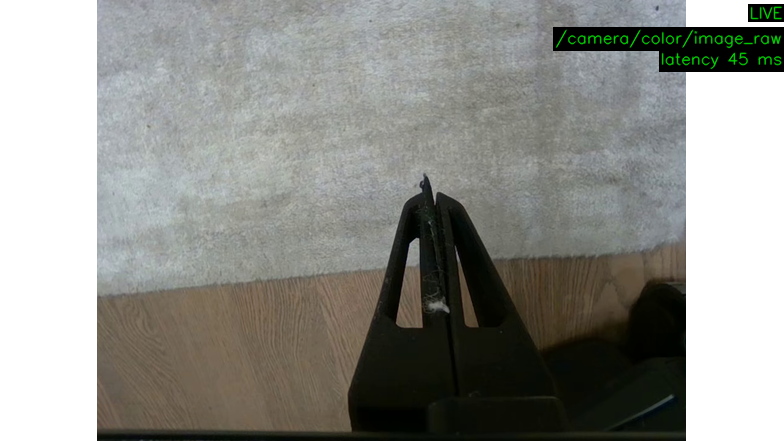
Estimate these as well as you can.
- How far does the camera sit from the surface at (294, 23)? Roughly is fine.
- Estimated at 420mm.
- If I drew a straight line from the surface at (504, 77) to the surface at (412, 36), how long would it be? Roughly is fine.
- About 107mm.
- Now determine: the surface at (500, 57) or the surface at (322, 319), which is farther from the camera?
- My answer is the surface at (322, 319).
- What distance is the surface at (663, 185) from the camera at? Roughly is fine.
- About 454mm.
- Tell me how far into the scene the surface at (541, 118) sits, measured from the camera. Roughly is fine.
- That's 443mm.
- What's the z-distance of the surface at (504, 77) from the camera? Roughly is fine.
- It's 429mm away.
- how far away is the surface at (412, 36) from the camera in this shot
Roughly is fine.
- Close to 418mm.
